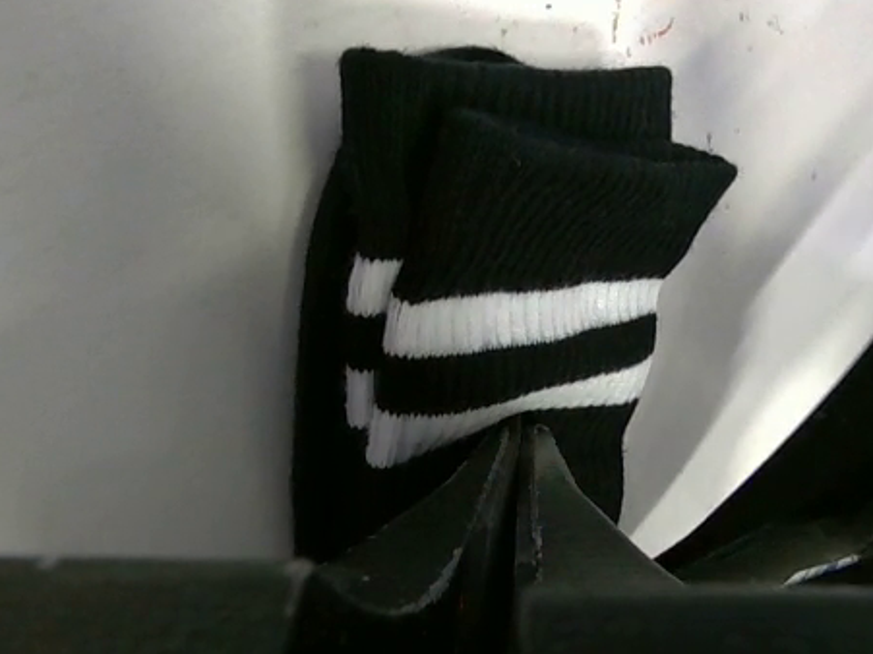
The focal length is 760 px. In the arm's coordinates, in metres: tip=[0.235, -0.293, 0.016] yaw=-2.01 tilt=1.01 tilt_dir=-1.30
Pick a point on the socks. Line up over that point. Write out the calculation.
Socks: at (515, 267)
Spot straight below the gripper: (481, 425)
Error right in the image ≈ -0.012 m, after correcting for the viewing angle (in raw pixels, the point is right of the landing spot)
Error up in the image ≈ 0.037 m
Image right, in the arm's axes = (cos(yaw), sin(yaw)) = (cos(-2.01), sin(-2.01)) = (-0.425, -0.905)
Image up, in the arm's axes = (-sin(yaw), cos(yaw)) = (0.905, -0.425)
Move = error right × image right + error up × image up = -0.012 × (-0.425, -0.905) + 0.037 × (0.905, -0.425) = (0.039, -0.005) m
Goal = tip + move = (0.235, -0.293) + (0.039, -0.005) = (0.274, -0.298) m
Length of the move = √(0.039² + (-0.005)²) = 0.039 m
Lined up already (within 0.02 m)? 0.039 ≥ 0.02, so no
